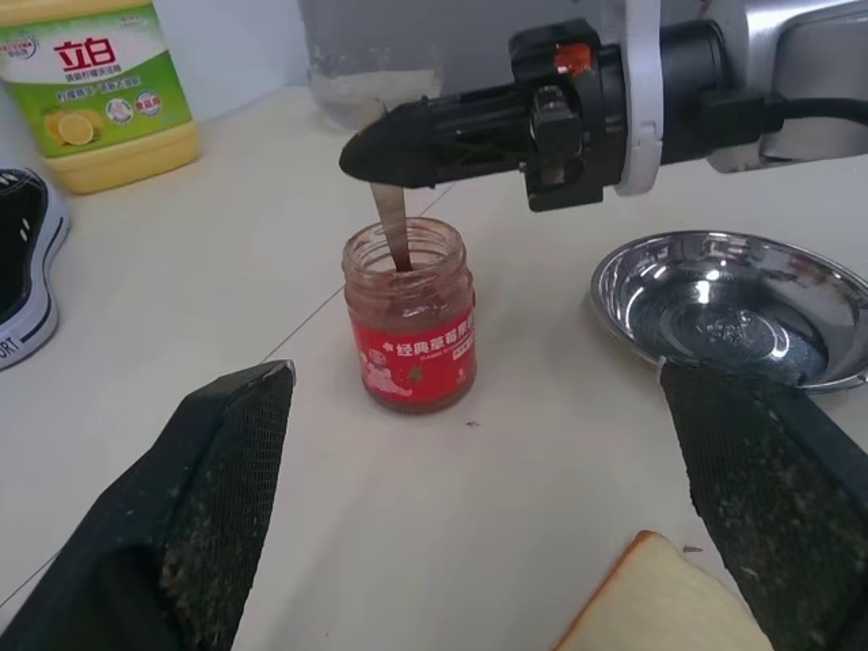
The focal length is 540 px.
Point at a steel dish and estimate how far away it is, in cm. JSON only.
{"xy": [733, 305], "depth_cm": 29.4}
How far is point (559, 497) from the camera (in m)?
0.221
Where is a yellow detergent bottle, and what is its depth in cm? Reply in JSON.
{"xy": [96, 88], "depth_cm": 48.1}
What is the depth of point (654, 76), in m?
0.168
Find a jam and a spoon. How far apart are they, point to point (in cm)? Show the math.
Jam: pixel (408, 313), depth ≈ 22.0 cm
Spoon: pixel (392, 227), depth ≈ 21.8 cm
Gap in the image plane ≈ 3.6 cm
Depth gap = 22.0 - 21.8 = 0.2 cm
Distance = √(gap in the image plane² + depth gap²) = √(3.6² + 0.2²) = 3.6 cm
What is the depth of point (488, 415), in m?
0.260
